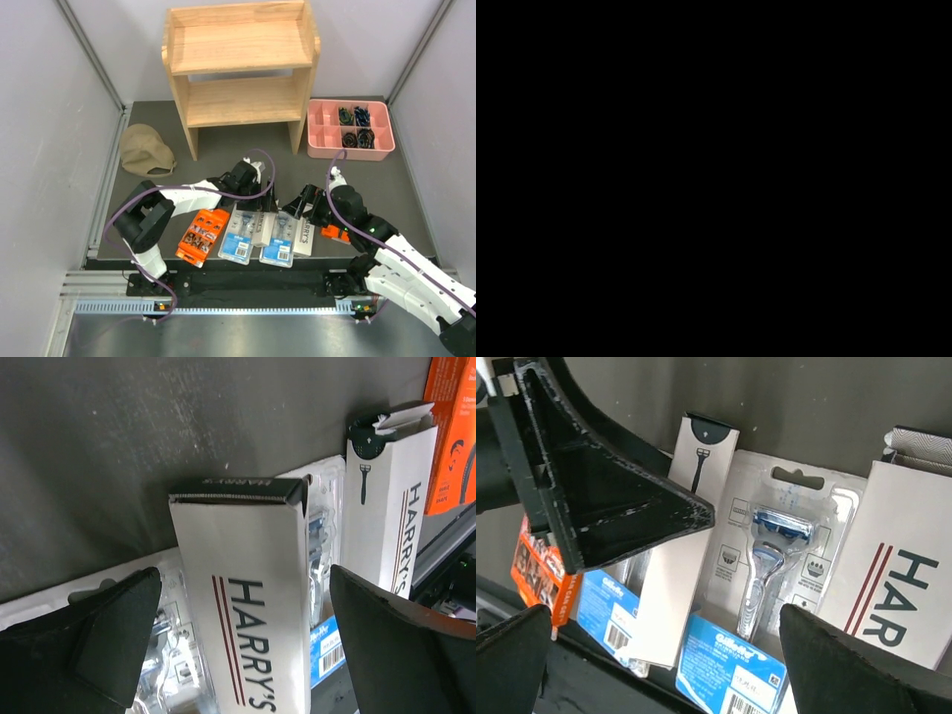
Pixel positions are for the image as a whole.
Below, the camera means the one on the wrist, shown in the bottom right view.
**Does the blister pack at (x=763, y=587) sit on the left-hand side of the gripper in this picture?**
no

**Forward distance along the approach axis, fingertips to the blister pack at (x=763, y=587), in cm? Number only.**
6.9

